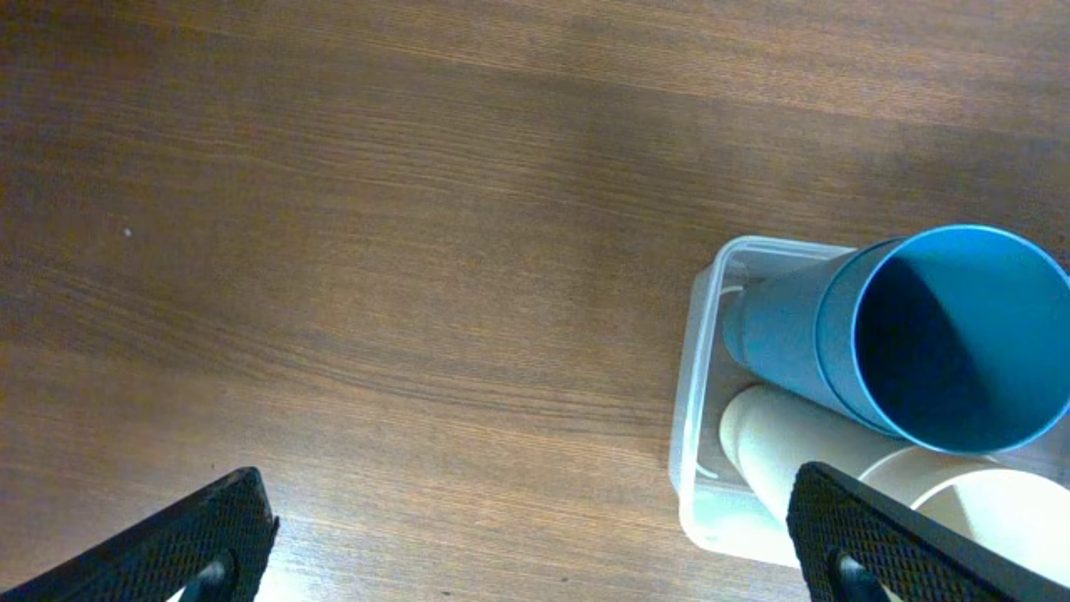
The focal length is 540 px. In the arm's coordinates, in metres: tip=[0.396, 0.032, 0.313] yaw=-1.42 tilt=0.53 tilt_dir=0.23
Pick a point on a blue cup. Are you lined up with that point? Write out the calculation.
Blue cup: pixel (912, 333)
Going straight down, the gripper lands at: (552, 377)
Offset right in the picture ≈ 0.195 m
Offset up in the picture ≈ 0.033 m
Picture right, in the arm's axes = (cos(yaw), sin(yaw)) = (cos(-1.42), sin(-1.42)) = (0.150, -0.989)
Picture up, in the arm's axes = (-sin(yaw), cos(yaw)) = (0.989, 0.150)
Move = offset right × picture right + offset up × picture up = 0.195 × (0.150, -0.989) + 0.033 × (0.989, 0.150) = (0.062, -0.188) m
Target = tip + move = (0.396, 0.032) + (0.062, -0.188) = (0.458, -0.156) m
Length of the move = √(0.062² + (-0.188)²) = 0.198 m
Lined up (within 0.02 m)? 0.198 ≥ 0.02, so no
